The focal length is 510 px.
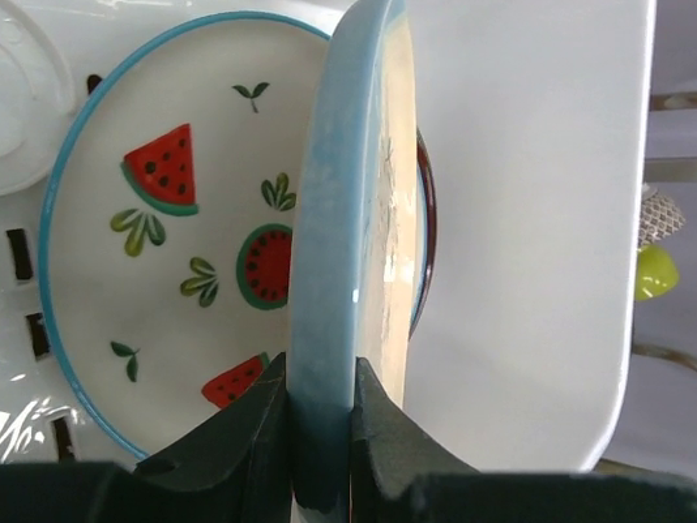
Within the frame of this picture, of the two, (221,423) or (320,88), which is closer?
(221,423)

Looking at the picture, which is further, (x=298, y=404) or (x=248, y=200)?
(x=248, y=200)

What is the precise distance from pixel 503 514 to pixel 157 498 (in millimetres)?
27

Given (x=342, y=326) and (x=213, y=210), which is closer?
(x=342, y=326)

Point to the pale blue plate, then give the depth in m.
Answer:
(343, 251), 0.100 m

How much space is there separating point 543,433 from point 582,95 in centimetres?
19.4

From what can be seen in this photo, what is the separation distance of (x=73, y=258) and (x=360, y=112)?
0.128 metres

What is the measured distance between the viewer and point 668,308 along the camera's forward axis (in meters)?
0.794

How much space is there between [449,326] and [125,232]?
23.8 cm

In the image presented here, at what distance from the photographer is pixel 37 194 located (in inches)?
7.40

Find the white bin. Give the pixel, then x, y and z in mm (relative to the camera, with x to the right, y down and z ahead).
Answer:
(539, 159), at (116, -62, 310)

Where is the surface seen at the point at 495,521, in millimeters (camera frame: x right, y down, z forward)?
(9, 16, 30)

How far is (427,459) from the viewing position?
0.244 feet

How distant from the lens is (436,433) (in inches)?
11.51

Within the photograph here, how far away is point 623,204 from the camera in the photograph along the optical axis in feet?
0.939

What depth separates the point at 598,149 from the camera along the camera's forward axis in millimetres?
288

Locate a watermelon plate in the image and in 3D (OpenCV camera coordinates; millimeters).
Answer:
(161, 264), at (-75, 1, 205)

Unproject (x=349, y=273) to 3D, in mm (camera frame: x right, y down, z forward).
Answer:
(0, 2, 99)

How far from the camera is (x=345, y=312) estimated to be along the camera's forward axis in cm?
9.9

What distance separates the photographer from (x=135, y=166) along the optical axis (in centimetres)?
19.4
